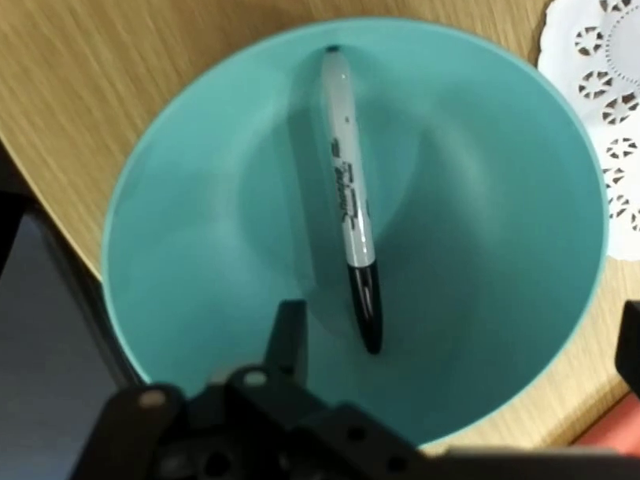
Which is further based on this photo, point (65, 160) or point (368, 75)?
point (65, 160)

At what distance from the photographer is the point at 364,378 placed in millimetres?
252

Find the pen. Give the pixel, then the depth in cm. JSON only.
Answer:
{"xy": [349, 175], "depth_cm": 21.5}

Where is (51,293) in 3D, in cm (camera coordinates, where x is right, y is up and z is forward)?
(-25.4, -5.1, 56.2)

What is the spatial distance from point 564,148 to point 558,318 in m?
0.066

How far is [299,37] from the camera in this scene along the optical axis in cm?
15.3

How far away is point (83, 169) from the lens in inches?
9.33

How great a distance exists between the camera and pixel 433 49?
0.170 m

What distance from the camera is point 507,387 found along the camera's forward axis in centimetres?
22.4

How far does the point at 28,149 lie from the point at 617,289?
277 mm

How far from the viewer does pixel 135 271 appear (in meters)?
0.195

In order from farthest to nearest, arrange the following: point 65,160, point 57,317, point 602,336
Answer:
point 57,317
point 602,336
point 65,160

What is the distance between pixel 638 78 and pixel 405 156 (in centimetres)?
9.9

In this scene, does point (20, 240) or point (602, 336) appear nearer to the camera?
point (602, 336)

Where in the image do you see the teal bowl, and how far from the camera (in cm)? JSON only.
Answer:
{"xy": [514, 230], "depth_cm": 22.1}

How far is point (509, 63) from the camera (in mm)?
162

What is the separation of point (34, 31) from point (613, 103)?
0.223 meters

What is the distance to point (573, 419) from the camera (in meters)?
0.331

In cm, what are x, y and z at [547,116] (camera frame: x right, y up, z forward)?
(7.0, 3.8, 17.6)
